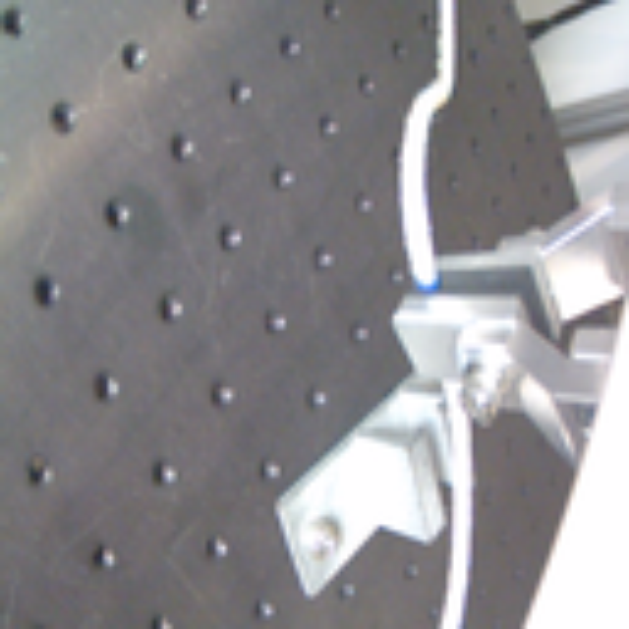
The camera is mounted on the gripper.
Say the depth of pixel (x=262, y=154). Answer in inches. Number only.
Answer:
6.3
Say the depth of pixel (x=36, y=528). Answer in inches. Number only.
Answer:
4.6
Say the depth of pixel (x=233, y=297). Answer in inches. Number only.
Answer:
6.0
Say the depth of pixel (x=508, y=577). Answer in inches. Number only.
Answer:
9.6
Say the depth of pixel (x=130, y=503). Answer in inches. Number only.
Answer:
5.2
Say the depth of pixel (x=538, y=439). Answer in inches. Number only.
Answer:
10.1
